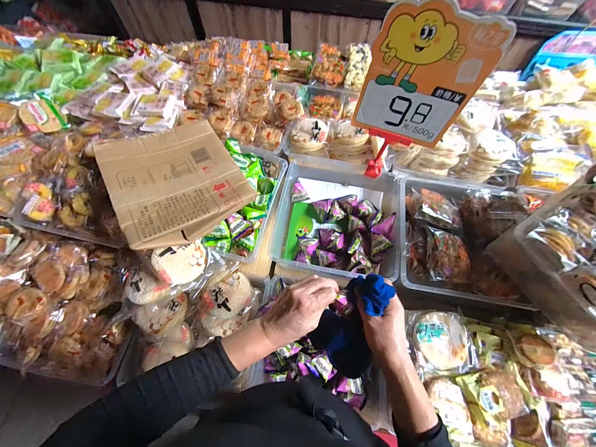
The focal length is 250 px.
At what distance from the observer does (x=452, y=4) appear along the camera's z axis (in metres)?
0.38

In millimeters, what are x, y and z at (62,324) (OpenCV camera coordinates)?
(-536, 231, 580)

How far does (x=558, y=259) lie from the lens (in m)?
0.40

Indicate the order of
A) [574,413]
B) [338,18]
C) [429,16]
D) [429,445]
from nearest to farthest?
[429,445]
[429,16]
[574,413]
[338,18]

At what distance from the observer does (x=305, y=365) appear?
1.852 ft

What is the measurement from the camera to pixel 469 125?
72.1cm

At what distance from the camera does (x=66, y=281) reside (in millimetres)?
584

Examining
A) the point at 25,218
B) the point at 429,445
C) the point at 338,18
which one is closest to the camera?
the point at 429,445

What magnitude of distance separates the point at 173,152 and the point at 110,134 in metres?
0.24

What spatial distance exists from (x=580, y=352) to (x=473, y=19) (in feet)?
2.19

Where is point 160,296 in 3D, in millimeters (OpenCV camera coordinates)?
(-282, 151, 522)

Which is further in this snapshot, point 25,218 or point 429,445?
point 25,218

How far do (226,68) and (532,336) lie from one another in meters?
1.02

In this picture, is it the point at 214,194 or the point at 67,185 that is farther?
the point at 67,185

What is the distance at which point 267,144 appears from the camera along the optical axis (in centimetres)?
72.0

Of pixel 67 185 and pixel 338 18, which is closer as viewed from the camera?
pixel 67 185

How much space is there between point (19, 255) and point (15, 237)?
14.0 cm

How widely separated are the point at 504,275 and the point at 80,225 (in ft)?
3.17

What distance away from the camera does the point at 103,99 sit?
0.69 meters

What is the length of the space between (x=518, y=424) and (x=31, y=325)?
3.424ft

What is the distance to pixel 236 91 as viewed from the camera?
0.73 metres

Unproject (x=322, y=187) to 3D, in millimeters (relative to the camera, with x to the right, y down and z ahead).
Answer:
(72, -106, 752)

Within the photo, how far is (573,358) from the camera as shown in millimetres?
550
